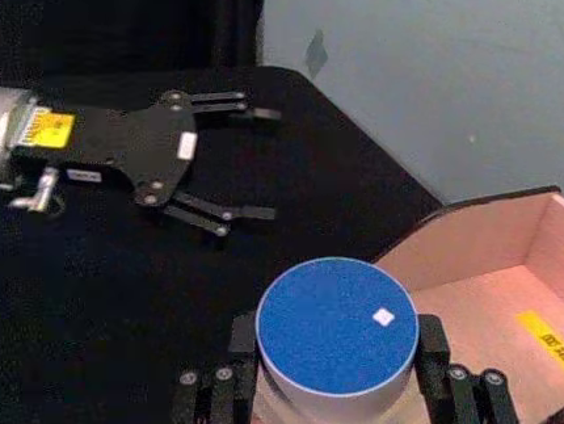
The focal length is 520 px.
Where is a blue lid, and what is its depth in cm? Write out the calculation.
Location: (337, 322)
Opposite edges: (256, 326), (417, 326)
Size in pixels = 417 - 256 = 161 px
Real size ≈ 4.7 cm
Distance from the camera = focal length × real size / size in pixels = 520 × 4.7 / 161 = 15.2 cm
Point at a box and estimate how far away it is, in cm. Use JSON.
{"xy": [542, 297], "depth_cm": 29.9}
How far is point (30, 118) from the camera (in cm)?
29.7
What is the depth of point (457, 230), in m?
0.28
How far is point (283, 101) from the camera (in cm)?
71.2
